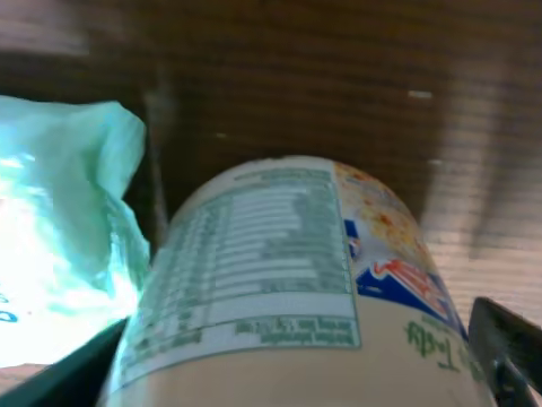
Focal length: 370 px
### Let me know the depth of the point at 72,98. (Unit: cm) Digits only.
8.3

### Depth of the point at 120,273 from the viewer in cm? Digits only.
8.8

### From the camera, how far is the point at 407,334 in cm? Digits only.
5.1

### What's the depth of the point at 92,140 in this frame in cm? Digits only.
7.7

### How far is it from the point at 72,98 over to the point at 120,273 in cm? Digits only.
4.0

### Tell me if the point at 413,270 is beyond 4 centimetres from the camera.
Yes.

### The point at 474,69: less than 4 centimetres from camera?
No.

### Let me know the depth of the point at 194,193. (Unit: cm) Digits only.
9.0

